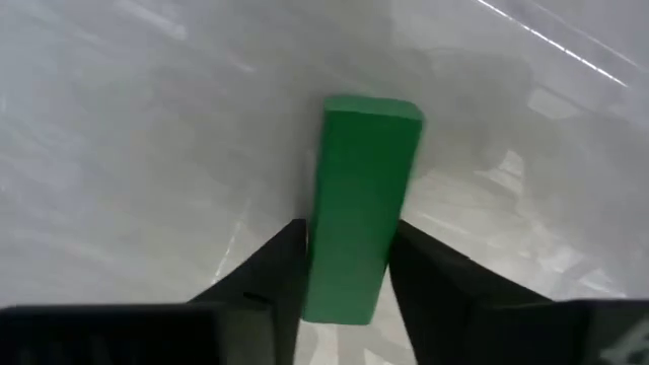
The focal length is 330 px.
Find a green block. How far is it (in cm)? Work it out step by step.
Position in the image: (372, 126)
Edge pixels: (314, 206), (399, 216)
Apparent size = √((399 − 314)² + (216 − 206)²) = 86 px
True size ≈ 2.3 cm
Depth = focal length × true size ÷ apparent size = 330 × 2.3 ÷ 86 = 8.8 cm
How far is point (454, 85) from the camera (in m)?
0.092
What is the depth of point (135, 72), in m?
0.093
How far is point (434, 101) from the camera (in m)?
0.095
